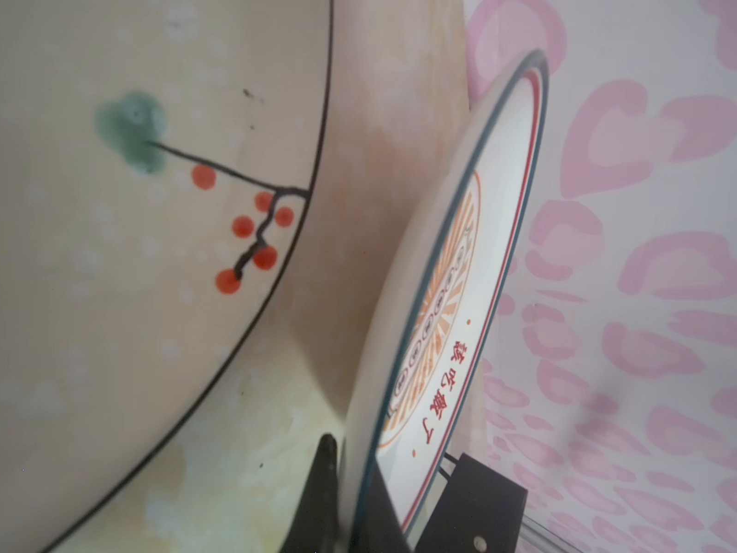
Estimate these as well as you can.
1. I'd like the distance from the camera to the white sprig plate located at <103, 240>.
0.064 m.
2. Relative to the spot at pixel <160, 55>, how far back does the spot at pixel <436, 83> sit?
0.096 m.
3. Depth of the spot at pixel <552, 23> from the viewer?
0.184 m.
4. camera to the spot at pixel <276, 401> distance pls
0.118 m.
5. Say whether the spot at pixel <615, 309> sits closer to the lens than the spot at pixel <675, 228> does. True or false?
False.
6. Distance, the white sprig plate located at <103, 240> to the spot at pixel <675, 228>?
0.299 m.
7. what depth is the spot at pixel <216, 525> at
0.107 m.
